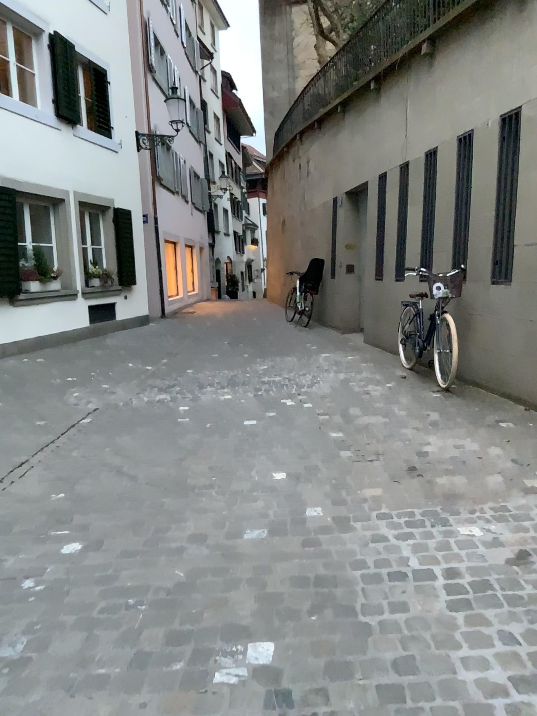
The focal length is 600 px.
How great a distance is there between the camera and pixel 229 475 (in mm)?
3576

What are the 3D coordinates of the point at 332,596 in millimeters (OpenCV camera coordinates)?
(246, 921, 2232)

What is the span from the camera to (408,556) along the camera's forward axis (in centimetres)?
246

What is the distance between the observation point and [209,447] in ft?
13.5

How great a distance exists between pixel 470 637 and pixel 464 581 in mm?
331

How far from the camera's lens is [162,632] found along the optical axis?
6.85 ft

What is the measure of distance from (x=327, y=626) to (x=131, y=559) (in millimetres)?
992

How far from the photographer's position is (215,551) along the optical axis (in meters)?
2.65

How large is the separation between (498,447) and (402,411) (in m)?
1.04

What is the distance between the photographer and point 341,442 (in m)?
4.04

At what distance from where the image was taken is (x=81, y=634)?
2.11 meters

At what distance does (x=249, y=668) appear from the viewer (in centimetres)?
188

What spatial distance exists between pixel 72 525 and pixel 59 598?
694mm

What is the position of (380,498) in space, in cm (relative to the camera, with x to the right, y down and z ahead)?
(59, 76, 308)

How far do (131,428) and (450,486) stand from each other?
257 cm

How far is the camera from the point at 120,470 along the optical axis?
380 cm

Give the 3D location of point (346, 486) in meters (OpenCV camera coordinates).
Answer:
(0.44, 0.75, 3.27)
